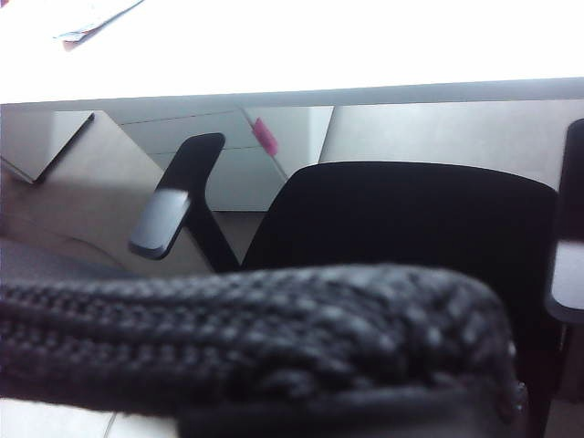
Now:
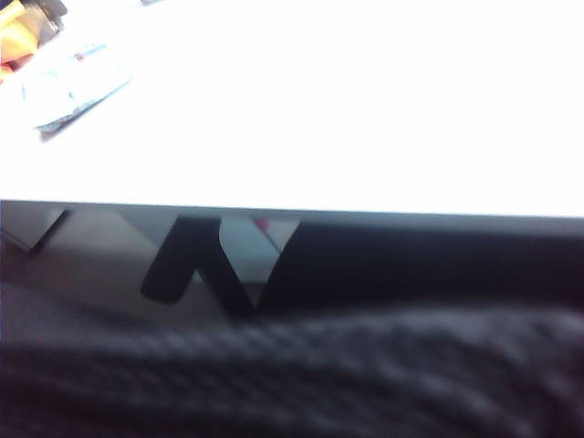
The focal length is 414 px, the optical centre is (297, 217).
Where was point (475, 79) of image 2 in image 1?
out of view
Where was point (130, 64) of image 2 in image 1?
out of view
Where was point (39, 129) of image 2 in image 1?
[61, 37]
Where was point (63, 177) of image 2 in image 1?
[93, 80]
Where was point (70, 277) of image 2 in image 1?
[75, 207]
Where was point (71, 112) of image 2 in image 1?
[94, 22]
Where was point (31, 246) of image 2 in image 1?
[34, 178]
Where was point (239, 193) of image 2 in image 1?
[270, 85]
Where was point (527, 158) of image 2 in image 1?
[530, 43]
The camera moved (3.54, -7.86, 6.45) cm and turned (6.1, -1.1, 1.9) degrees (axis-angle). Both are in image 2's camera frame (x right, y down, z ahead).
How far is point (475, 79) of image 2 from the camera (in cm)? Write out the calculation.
Match in image 1: out of view, so can't triangulate
Depth by eye ≈ 40.2 cm
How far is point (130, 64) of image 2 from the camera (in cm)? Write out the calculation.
Match in image 1: out of view, so can't triangulate
Depth by eye ≈ 86.4 cm
